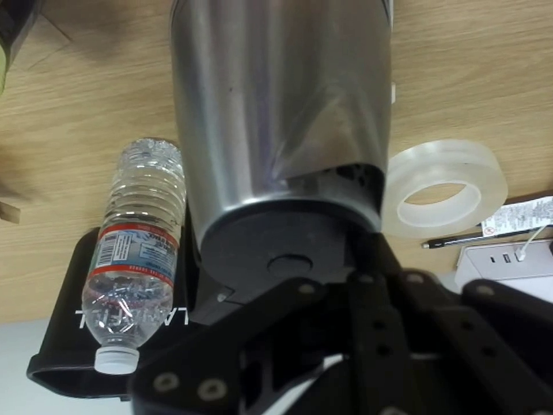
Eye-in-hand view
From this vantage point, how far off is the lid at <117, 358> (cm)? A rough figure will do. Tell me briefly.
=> 30 cm, roughly.
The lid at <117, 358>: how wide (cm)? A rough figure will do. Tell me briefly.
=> It measures about 3 cm.
